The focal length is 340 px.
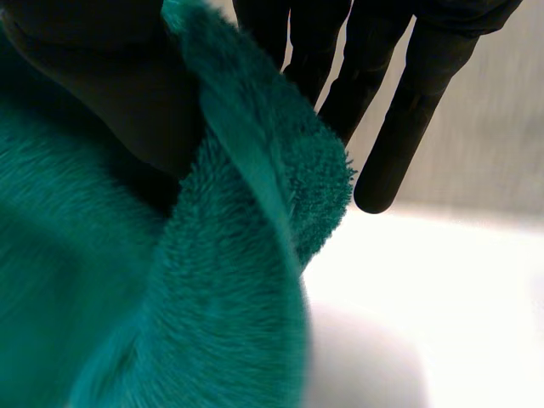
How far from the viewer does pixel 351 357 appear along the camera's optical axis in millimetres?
227

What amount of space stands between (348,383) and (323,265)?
140 millimetres

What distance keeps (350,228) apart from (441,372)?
0.728 ft

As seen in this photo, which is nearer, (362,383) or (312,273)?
(362,383)

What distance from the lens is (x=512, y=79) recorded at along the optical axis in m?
0.502

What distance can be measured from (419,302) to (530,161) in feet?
1.261

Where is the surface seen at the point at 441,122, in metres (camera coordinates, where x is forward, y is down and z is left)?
(0.552, -0.130, -0.286)

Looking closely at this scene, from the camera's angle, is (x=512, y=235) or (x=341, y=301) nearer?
(x=341, y=301)

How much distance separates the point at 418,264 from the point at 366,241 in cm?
6.6

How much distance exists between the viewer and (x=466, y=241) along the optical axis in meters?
0.377

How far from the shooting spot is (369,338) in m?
0.242

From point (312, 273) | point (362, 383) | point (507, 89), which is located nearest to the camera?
point (362, 383)

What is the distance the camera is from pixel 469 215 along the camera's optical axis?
453 mm

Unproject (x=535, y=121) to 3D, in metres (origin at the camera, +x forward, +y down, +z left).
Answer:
(0.504, -0.121, -0.405)

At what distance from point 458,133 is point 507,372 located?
43.0 centimetres

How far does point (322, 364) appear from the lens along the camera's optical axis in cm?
22.3

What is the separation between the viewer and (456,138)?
548 mm

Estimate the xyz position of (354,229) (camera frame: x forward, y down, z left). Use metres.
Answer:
(0.418, 0.035, -0.107)

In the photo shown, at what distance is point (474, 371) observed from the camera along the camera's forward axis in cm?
21.3

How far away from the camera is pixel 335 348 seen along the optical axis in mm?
235

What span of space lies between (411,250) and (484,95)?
12.88 inches

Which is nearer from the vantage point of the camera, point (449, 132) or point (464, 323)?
point (464, 323)

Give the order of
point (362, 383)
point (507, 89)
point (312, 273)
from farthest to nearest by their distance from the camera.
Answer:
point (507, 89) → point (312, 273) → point (362, 383)
